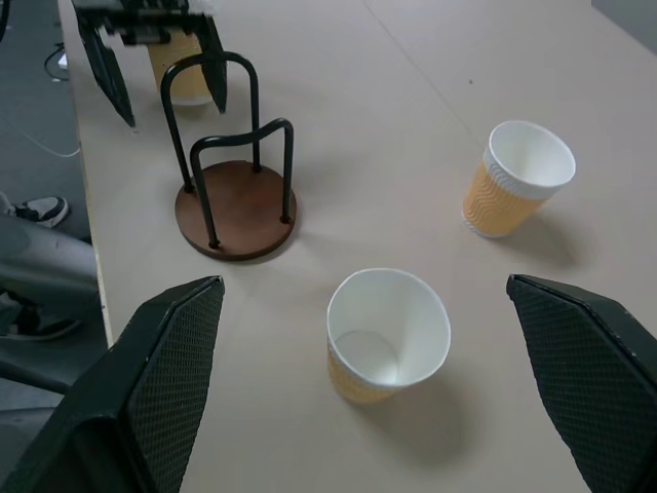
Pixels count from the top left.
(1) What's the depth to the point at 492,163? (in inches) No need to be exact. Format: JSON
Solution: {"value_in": 13}
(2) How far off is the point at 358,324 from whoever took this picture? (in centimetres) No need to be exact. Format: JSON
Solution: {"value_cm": 31}
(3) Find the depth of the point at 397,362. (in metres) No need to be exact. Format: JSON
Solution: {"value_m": 0.30}
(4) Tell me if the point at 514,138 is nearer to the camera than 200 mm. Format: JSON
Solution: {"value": false}
